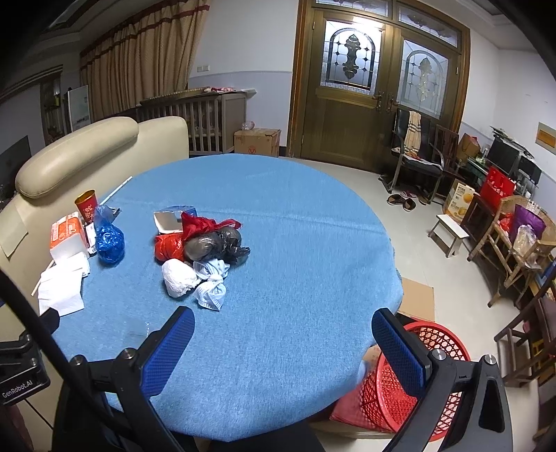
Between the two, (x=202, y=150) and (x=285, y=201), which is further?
(x=202, y=150)

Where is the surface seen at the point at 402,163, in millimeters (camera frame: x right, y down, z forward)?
(1258, -848, 1821)

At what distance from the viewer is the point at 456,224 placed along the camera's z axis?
1349 millimetres

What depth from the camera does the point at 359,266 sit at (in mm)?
367

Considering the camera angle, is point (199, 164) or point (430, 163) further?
point (430, 163)

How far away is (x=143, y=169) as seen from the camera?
2.312 ft

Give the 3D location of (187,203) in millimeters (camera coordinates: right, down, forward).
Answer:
(-237, -106, 495)

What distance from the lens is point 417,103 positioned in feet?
5.960

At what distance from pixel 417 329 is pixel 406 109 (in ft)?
9.066

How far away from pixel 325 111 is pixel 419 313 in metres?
2.525

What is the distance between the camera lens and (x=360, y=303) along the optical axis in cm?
30.7

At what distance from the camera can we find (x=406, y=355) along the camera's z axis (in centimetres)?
6.8

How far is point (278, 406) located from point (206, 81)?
3122 mm

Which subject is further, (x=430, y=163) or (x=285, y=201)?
(x=430, y=163)

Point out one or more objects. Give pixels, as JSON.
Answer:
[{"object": "red mesh basket", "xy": [395, 395]}]

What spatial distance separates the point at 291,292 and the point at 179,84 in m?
3.136

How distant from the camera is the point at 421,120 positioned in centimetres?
184.9

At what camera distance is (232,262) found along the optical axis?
1.159 ft
